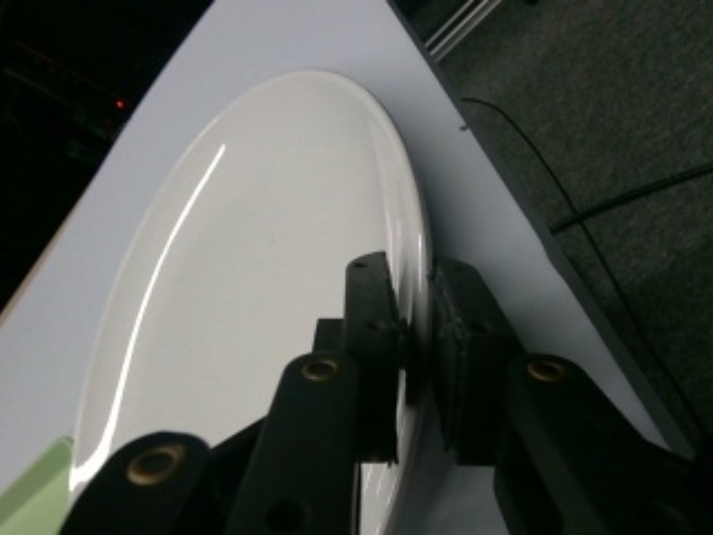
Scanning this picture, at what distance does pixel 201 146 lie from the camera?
0.230m

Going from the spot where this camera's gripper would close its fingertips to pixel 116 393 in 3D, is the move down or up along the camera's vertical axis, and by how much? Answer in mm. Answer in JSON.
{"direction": "down", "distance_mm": 54}

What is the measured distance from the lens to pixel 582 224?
2.661 feet

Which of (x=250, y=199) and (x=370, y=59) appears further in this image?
(x=250, y=199)

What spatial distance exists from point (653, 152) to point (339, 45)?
0.735 m

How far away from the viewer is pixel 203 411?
0.190 meters

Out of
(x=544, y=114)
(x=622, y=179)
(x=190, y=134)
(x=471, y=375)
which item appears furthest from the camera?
(x=544, y=114)

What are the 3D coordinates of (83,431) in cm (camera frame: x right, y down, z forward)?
(-12.7, 7.6, 22.6)

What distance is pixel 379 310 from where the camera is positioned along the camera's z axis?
0.276ft

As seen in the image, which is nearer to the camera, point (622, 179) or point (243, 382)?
point (243, 382)

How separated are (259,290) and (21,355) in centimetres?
34.5

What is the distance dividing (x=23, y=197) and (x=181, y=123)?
130.3 cm

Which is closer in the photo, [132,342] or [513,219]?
[513,219]

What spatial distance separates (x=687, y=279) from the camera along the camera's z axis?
0.672 m

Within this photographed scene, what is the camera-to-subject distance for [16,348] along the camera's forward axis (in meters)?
0.440

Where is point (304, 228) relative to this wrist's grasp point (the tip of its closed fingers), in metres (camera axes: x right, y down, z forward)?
(-0.031, -0.021, 0.069)

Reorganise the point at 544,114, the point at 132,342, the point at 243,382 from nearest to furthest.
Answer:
the point at 243,382
the point at 132,342
the point at 544,114

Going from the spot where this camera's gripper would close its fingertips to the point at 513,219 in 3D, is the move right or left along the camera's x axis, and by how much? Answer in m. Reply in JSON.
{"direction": "right", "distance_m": 0.028}

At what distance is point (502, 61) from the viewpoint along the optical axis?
3.423 ft

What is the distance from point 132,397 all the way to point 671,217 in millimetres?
765

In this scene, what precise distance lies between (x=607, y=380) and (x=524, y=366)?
0.108 ft

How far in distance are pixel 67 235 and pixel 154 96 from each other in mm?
157

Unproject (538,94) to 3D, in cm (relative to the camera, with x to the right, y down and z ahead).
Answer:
(36.0, -34.2, 94.9)

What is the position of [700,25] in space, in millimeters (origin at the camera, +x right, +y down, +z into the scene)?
(558, -392, 767)

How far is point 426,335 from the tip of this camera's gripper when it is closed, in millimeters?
22

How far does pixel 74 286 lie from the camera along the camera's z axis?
0.370 meters

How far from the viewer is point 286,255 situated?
7.28 inches
